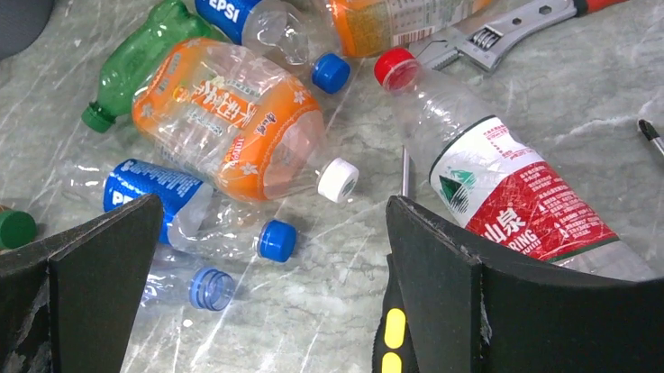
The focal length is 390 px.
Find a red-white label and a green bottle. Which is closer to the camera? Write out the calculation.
Red-white label: pixel (505, 195), depth ~ 20.5 cm
Green bottle: pixel (171, 25), depth ~ 38.1 cm
Compare the depths: 20.5 < 38.1
Answer: red-white label
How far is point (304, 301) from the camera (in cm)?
29.8
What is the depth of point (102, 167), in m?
0.35
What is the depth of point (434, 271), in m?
0.10
